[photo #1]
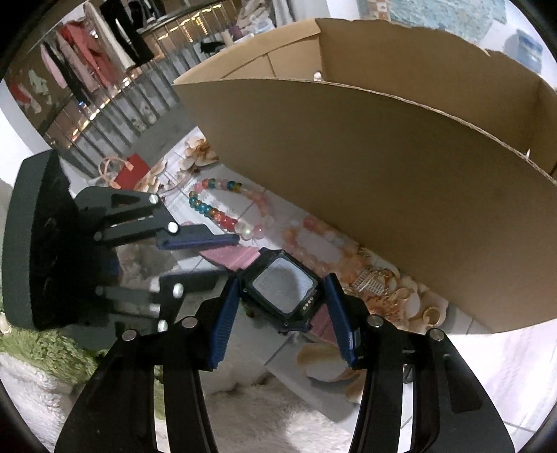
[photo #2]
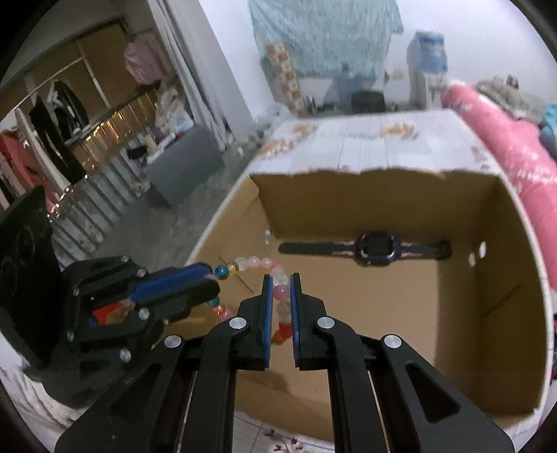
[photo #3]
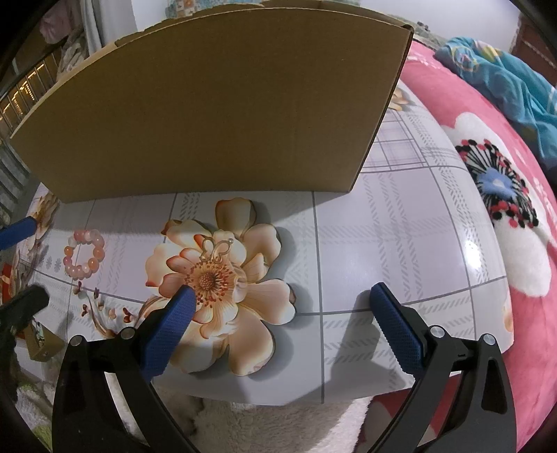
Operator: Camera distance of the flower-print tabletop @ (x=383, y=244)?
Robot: 120mm.
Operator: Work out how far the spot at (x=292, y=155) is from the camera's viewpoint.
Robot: 110mm.
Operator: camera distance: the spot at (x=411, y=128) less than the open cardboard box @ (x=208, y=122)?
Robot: No.
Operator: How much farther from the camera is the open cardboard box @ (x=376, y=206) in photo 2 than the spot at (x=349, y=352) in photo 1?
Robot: 154mm.
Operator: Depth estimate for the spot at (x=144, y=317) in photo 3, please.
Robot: 102mm.
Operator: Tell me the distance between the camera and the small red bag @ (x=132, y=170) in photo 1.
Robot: 1233mm.
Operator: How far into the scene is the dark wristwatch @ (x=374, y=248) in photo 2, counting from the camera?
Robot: 240mm.
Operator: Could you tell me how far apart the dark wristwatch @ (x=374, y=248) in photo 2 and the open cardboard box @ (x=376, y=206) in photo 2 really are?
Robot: 53mm.
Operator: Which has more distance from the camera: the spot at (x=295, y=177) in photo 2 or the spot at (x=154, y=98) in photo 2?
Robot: The spot at (x=154, y=98) in photo 2.
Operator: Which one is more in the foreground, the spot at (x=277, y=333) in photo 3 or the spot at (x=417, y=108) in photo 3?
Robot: The spot at (x=277, y=333) in photo 3.
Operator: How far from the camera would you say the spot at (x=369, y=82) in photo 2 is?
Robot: 1463mm.
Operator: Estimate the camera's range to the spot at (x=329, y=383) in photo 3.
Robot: 89mm.
